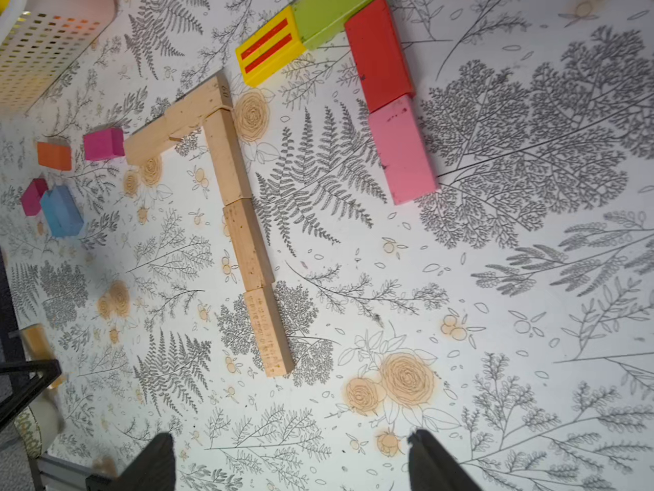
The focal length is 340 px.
1. How wide should I open the fingers to get around the red block at x=370, y=29?
29 mm.
2. When you look at this photo, can you tell me which of the two, the tan block at x=261, y=302 or the pink block at x=393, y=125, is positioned farther away from the camera that took it?
The tan block.
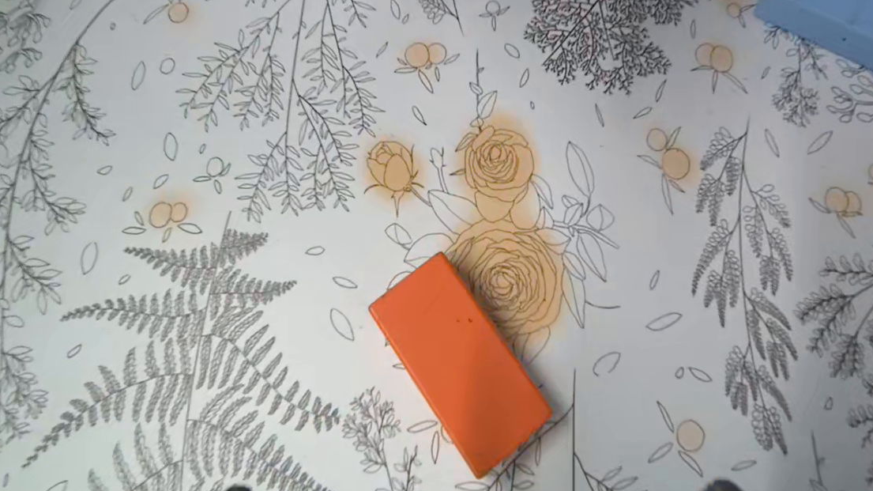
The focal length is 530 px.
3. How wide should I open the fingers to get around the orange block at x=490, y=407?
29 mm.
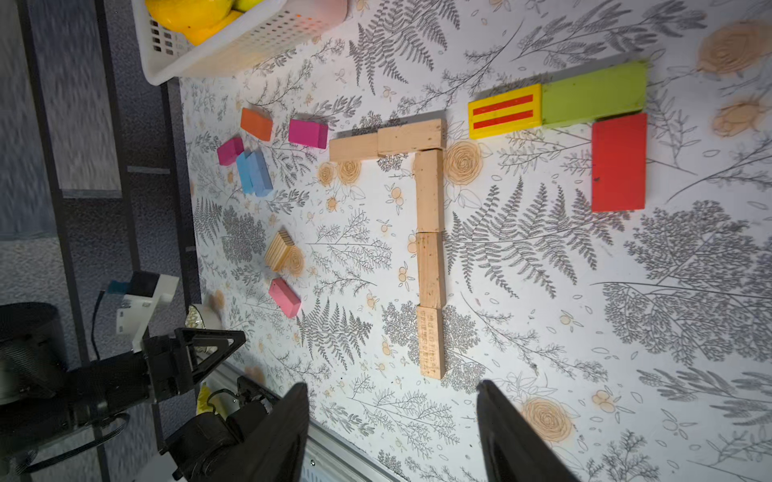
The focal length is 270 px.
4. How wide should I open the fingers to get around the green block at x=607, y=92?
31 mm.
